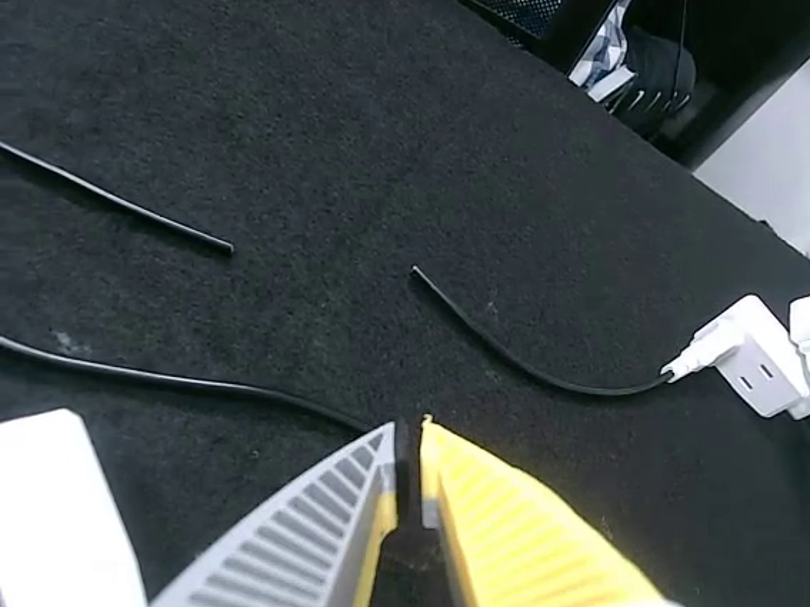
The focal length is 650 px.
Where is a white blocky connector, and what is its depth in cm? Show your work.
Location: (745, 342)
Edge pixels: (704, 327), (777, 411)
Apparent size = sqrt((777 - 704)^2 + (411 - 327)^2) = 111 px
True size ≈ 4.8 cm
Depth = focal length * true size / apparent size = 650 * 4.8 / 111 = 28.1 cm
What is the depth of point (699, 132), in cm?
163.6
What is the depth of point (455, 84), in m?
0.329
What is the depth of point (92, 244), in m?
0.189
